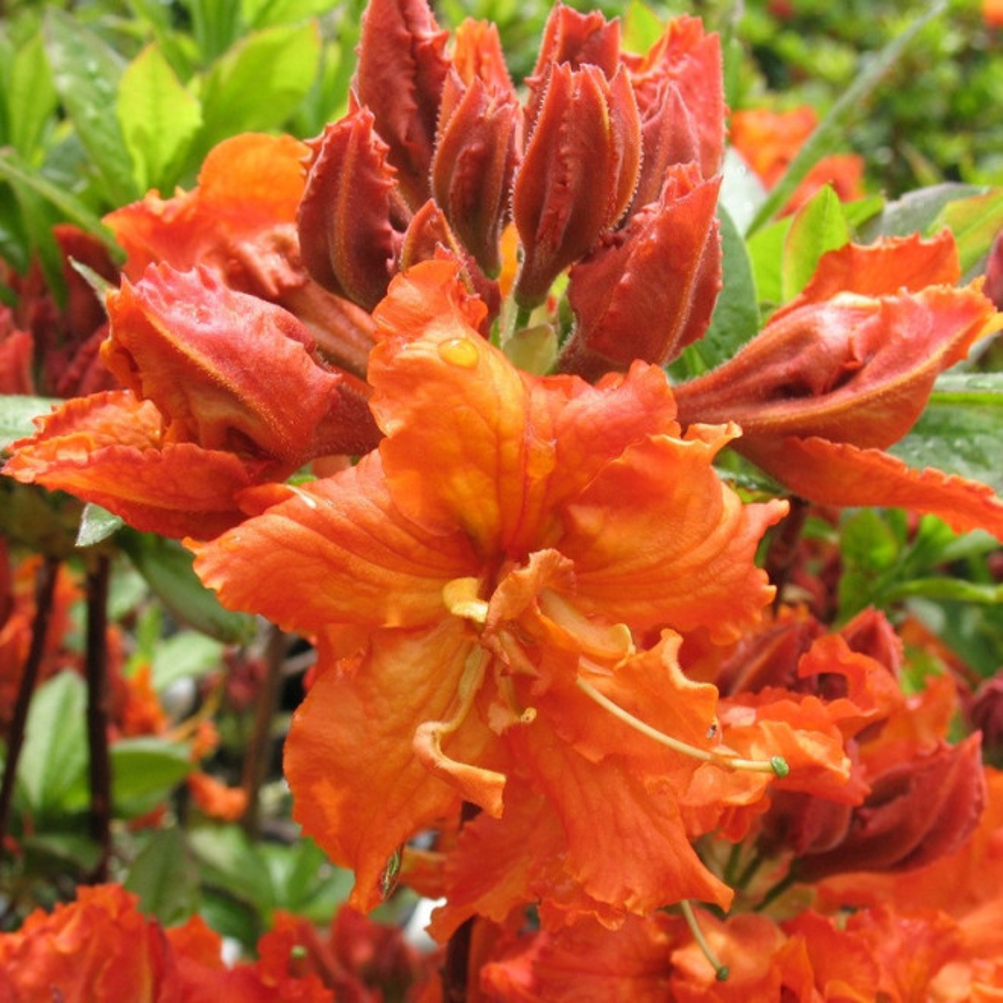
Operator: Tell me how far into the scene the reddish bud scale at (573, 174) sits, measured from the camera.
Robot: 7.9 in
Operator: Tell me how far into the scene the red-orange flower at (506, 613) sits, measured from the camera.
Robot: 7.4 in
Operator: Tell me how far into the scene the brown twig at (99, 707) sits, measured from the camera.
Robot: 12.4 in
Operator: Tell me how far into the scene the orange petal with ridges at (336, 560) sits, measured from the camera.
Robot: 7.4 in
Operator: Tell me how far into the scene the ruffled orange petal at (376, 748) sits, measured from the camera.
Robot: 7.5 in
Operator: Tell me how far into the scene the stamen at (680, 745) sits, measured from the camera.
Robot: 7.3 in
